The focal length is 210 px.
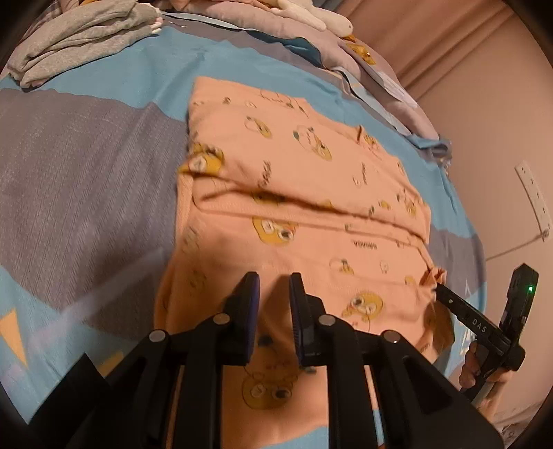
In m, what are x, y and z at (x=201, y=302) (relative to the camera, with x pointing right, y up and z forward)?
(-0.039, -0.040, 0.101)

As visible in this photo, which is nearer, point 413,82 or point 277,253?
point 277,253

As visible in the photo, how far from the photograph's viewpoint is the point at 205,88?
0.169 m

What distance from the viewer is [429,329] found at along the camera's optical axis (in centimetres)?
18.4

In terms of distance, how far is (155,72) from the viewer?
0.502 feet

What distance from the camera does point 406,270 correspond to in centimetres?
21.1

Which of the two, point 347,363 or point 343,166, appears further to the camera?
point 343,166

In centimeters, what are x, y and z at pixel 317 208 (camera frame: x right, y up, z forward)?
(3.3, 1.5, 17.2)

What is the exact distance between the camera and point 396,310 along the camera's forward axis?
0.153 meters

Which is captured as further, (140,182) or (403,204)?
(403,204)

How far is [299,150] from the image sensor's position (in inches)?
7.20

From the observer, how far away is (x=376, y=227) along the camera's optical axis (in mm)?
208

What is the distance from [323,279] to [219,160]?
10.7cm

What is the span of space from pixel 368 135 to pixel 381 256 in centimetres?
20.4

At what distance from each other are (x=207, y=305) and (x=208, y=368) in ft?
0.175

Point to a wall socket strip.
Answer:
[536, 200]

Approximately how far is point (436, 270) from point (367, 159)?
18.3 cm

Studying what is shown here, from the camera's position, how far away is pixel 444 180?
1.671 ft
